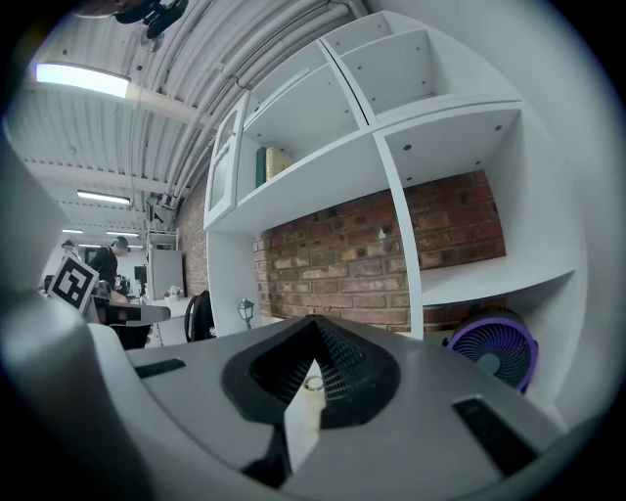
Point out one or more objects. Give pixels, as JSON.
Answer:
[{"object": "purple fan", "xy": [494, 352]}]

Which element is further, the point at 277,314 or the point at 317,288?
the point at 277,314

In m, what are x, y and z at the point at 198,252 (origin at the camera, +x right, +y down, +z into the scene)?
(-1.532, 0.078, 1.659)

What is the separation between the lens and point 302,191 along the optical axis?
387 mm

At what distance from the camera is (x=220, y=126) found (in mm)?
635

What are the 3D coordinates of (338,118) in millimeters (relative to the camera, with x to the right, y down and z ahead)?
(91, -481, 452)

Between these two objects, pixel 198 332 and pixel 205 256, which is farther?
pixel 205 256

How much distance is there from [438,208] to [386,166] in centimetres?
34.7

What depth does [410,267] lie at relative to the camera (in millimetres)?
172

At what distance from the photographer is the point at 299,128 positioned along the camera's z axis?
48.6 centimetres

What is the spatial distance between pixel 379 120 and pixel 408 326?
571 millimetres

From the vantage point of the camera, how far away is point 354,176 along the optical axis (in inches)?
13.12

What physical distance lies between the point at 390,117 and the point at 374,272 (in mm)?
446

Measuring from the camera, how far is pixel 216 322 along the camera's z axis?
53.8 cm

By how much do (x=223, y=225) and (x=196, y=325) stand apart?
757 millimetres

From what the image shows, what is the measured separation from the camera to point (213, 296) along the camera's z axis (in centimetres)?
55.3

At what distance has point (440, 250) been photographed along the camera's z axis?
38.2cm

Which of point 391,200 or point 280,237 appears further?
point 280,237
